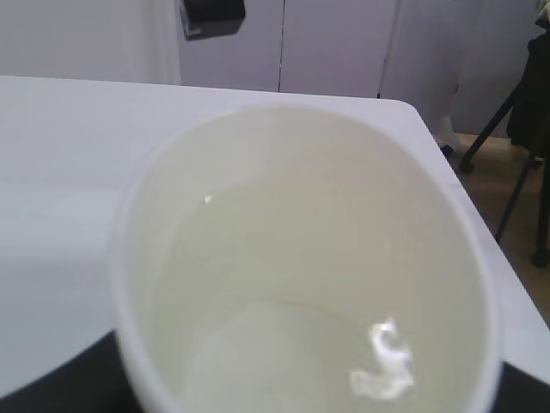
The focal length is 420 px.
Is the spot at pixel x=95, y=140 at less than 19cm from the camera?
no
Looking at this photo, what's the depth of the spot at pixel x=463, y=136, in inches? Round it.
about 89in
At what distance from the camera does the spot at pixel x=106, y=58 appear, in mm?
about 1064mm
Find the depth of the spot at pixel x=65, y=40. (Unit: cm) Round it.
about 87cm
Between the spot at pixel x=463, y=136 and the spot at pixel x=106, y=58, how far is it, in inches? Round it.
about 73in
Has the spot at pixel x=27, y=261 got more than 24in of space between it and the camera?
no
